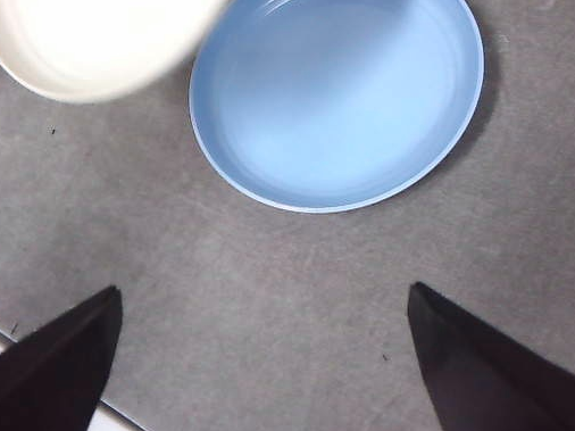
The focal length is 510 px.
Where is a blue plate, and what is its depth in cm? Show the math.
Pixel: (338, 77)
Edge pixels: (194, 128), (478, 33)
Span in pixels = √((478 - 194)² + (128 - 33)²) = 299 px
True span ≈ 19.8 cm
Distance = focal length · true span / span in pixels = 510 · 19.8 / 299 = 33.8 cm
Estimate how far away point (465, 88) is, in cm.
32.7
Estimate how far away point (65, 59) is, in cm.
31.6
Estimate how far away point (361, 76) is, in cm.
36.4
